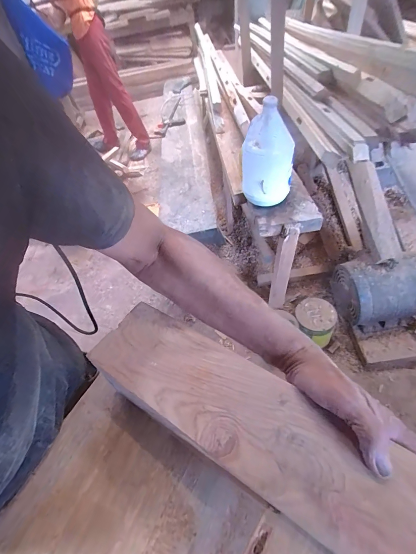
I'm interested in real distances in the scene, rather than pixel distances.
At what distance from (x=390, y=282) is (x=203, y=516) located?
1.024m

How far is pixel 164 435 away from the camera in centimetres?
38.0

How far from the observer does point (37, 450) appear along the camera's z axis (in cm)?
33.8

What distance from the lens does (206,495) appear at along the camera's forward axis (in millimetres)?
331

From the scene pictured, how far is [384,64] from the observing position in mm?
913

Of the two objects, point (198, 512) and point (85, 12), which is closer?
point (198, 512)

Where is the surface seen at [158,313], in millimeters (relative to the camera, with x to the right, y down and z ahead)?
(-67, 49, 389)

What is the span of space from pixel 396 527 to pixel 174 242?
323 mm

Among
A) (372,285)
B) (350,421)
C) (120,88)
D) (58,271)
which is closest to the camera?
(350,421)

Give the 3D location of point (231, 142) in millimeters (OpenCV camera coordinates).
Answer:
(107, -611, 1303)

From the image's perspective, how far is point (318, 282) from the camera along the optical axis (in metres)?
1.408

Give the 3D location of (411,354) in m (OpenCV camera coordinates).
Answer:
(0.782, 0.297, 1.100)

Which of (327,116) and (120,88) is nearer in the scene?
(327,116)

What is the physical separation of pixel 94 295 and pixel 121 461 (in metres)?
1.376

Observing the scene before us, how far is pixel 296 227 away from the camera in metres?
0.890

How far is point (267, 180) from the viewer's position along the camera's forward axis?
0.889 m

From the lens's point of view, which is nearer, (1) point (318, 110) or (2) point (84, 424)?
(2) point (84, 424)

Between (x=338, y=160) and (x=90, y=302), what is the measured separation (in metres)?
1.371

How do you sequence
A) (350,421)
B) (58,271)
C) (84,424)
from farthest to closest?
(58,271), (84,424), (350,421)

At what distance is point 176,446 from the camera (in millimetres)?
369

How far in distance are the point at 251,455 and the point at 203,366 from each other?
0.100m

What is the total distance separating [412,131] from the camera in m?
0.759

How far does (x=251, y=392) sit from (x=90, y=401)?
0.252 m
